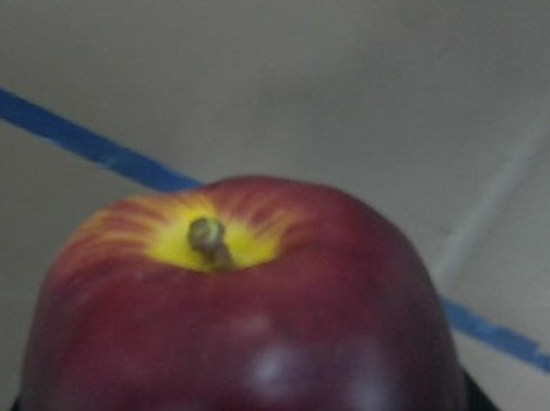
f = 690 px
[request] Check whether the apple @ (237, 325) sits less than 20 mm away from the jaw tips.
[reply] No
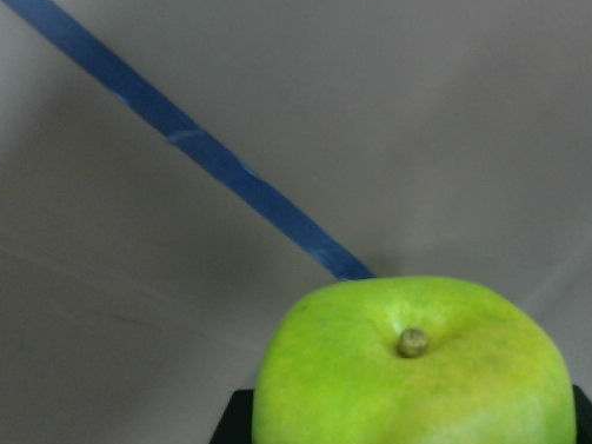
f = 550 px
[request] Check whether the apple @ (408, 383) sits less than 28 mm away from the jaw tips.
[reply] No
